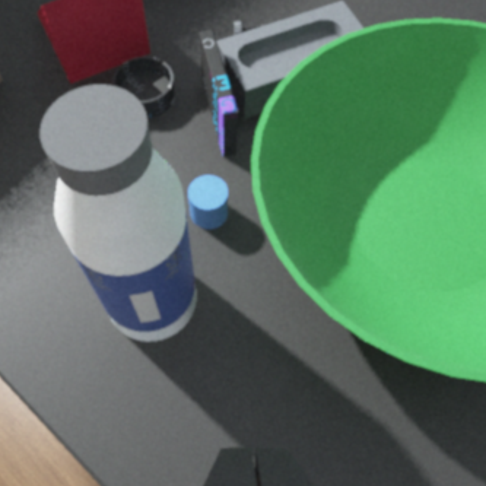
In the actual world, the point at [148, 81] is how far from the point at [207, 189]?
96 mm
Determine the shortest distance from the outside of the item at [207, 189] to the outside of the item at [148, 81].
62 mm
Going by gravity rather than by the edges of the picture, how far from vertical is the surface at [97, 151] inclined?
90°
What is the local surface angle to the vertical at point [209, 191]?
90°
